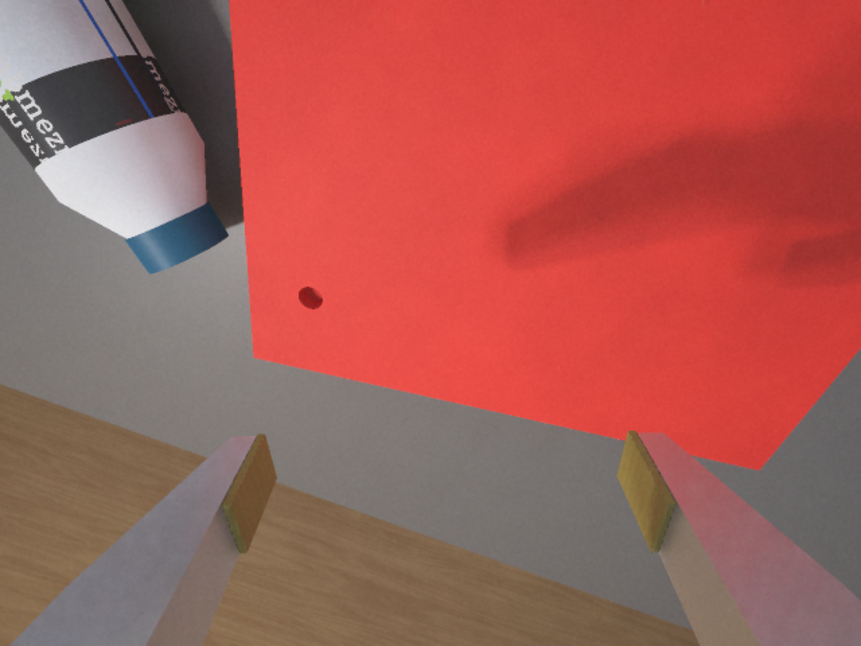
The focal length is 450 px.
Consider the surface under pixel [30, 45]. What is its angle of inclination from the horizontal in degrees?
31
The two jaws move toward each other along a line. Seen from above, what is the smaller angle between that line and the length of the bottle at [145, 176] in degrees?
70
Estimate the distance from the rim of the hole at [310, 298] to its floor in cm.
0.6
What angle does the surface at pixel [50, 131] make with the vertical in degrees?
80
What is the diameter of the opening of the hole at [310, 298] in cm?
0.9
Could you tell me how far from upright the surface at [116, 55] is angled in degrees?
16
